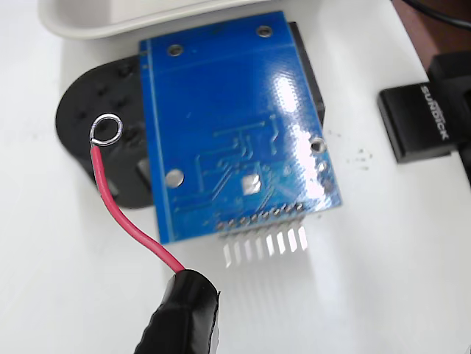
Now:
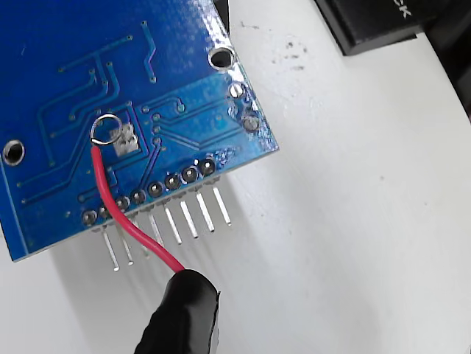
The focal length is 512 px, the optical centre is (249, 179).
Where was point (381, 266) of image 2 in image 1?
[401, 311]
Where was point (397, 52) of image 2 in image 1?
[435, 164]
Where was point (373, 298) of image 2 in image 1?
[392, 332]
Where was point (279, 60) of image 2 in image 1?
[352, 160]
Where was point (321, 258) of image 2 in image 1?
[359, 298]
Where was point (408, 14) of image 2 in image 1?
[446, 137]
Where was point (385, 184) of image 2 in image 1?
[412, 254]
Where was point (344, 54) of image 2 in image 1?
[397, 162]
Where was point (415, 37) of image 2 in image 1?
[450, 154]
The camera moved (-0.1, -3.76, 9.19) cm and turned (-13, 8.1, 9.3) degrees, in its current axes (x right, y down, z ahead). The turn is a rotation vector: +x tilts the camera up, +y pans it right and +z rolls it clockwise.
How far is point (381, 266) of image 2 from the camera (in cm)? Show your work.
Match in image 1: (401, 311)
Lens distortion: too large to triangulate
Depth ≈ 21.1 cm
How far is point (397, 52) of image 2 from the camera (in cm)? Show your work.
Match in image 1: (435, 164)
Lens distortion: too large to triangulate
Depth ≈ 22.9 cm
